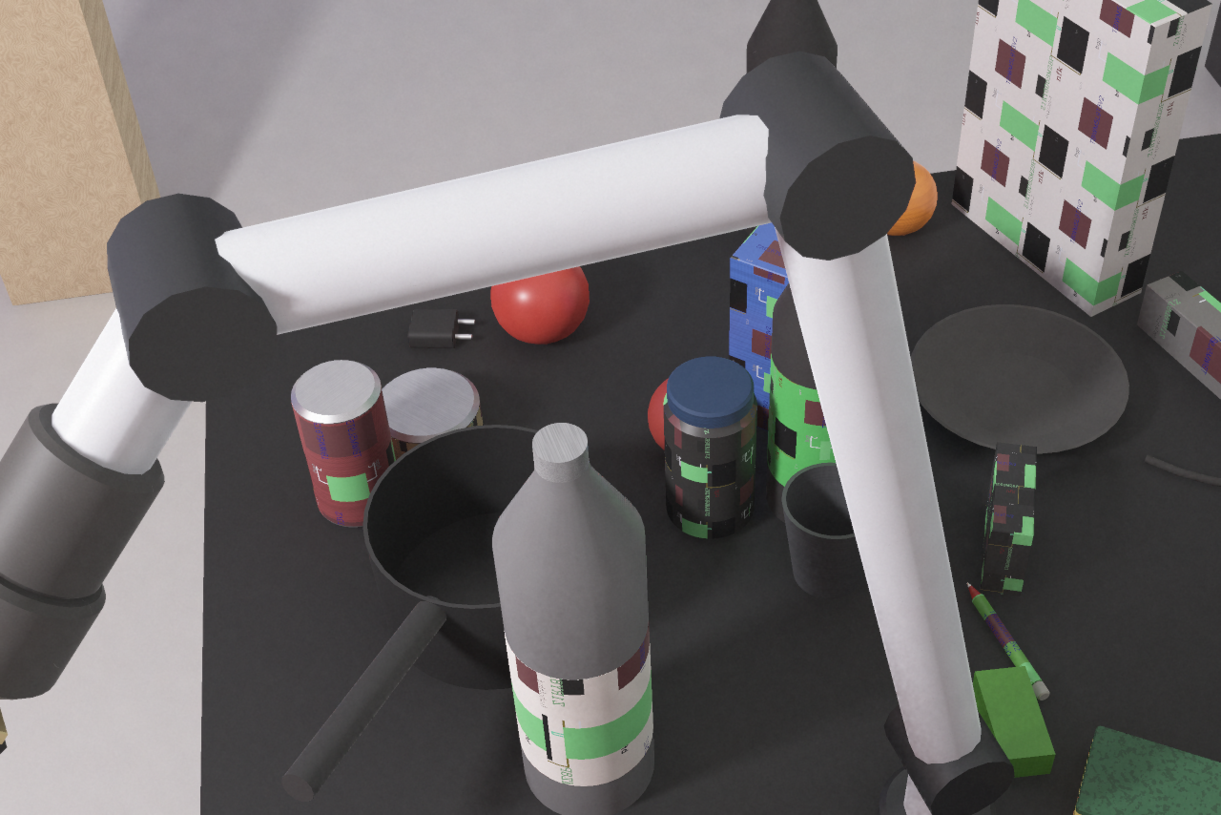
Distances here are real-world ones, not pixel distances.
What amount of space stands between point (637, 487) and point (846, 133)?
0.708 m

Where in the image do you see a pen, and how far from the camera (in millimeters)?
[1007, 641], 1146 millimeters

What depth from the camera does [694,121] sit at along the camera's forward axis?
9.035ft

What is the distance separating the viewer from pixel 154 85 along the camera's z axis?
9.517 ft

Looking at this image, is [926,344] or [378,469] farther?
[926,344]

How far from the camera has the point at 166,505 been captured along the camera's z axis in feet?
7.167

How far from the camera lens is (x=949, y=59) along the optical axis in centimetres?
285.3

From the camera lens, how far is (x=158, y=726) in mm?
1934

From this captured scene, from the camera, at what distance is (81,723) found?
6.369 ft

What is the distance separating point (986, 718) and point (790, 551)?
0.602 ft

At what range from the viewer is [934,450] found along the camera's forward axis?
1.291 m

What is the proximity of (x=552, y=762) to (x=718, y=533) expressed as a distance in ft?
0.855

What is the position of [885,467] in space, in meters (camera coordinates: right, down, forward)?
(0.125, 0.027, 0.740)

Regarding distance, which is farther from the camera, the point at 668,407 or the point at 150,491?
the point at 668,407

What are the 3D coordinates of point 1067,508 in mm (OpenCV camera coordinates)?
(348, 77, 1243)

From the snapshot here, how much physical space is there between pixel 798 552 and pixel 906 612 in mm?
332

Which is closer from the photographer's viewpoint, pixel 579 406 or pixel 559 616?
pixel 559 616

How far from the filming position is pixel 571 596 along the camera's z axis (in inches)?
35.71

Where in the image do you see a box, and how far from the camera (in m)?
(1008, 519), 1.148 m
